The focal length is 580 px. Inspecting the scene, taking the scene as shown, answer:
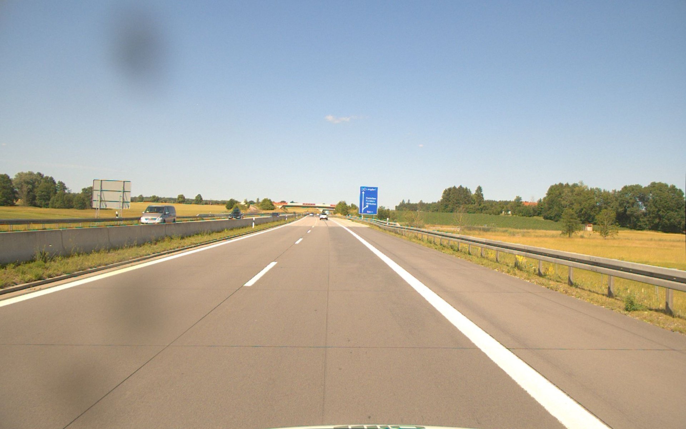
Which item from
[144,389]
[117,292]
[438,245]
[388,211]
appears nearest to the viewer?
[144,389]

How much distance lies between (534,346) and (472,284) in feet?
19.6

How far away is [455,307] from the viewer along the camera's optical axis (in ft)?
31.2

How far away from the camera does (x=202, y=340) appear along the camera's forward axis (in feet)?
22.8

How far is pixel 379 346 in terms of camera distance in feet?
22.1

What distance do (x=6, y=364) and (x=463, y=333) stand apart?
5214 mm

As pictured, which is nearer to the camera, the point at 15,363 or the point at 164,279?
the point at 15,363

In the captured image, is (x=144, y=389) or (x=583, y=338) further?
(x=583, y=338)

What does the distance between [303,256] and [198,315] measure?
12.2 metres

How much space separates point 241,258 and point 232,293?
8620 millimetres

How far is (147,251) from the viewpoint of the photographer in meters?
20.7

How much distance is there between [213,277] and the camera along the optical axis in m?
13.8

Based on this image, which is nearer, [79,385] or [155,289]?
[79,385]

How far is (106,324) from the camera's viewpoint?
7895 millimetres

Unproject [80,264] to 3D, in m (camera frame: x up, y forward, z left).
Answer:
(-1.33, 15.02, 6.97)

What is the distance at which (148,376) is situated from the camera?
5.41 m

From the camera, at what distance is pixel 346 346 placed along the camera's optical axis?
6749 mm

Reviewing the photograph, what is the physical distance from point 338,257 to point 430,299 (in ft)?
32.7

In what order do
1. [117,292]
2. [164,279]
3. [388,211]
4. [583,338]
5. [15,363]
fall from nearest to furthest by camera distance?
[15,363] < [583,338] < [117,292] < [164,279] < [388,211]

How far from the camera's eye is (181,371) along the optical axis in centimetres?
555

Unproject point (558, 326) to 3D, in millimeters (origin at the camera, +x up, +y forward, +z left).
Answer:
(-1533, 8068, -2936)

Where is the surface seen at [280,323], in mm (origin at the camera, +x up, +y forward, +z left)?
(-1490, 8052, 954)

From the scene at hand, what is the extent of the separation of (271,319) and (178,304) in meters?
2.06
